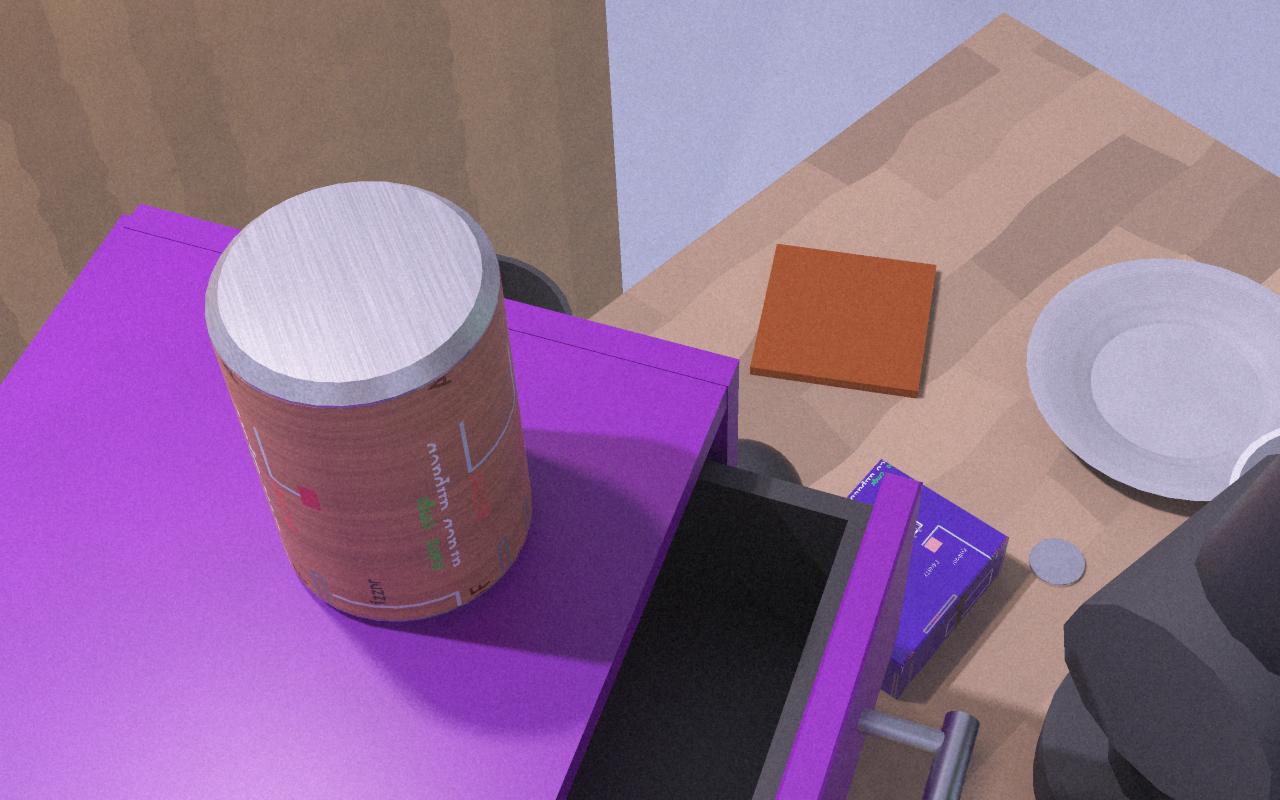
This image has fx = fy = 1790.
depth at the can at column 377, row 395	42.8 cm.
nearer to lens (the point at column 555, row 558 / the tile at column 844, row 321)	The point at column 555, row 558.
real distance the can at column 377, row 395 to the tile at column 844, row 321	46.7 cm.
straight-line distance the point at column 770, row 663 to the coin at column 1056, row 562	21.3 cm.
distance between the plate at column 1159, row 372 and the point at column 331, row 793	50.0 cm.
the coin at column 1056, row 562 observed depth	78.4 cm.
farther target (the point at column 169, row 797, the plate at column 1159, row 372)	The plate at column 1159, row 372.
